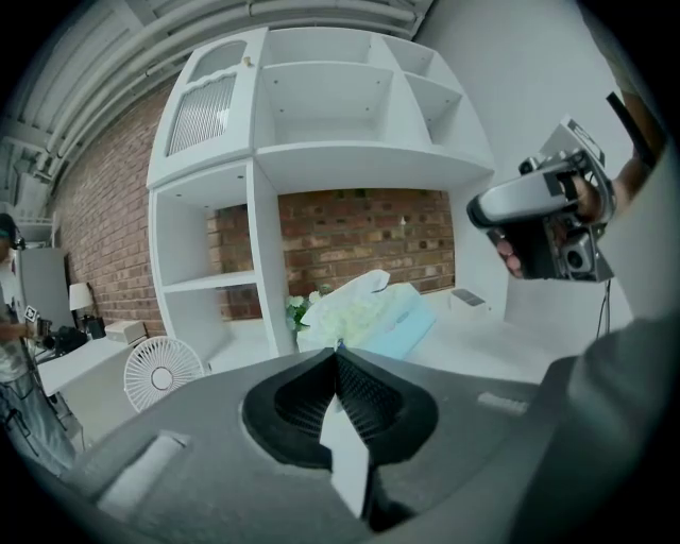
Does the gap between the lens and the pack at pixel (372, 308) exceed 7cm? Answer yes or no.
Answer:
Yes
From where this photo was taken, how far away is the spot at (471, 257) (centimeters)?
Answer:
Close to 52.1cm.
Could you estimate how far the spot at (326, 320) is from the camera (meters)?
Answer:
I'd say 0.134m.
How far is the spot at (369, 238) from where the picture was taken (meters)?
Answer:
0.622m from the camera.
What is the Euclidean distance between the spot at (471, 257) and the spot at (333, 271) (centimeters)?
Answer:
approx 55.1cm
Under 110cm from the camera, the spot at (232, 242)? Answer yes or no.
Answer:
Yes
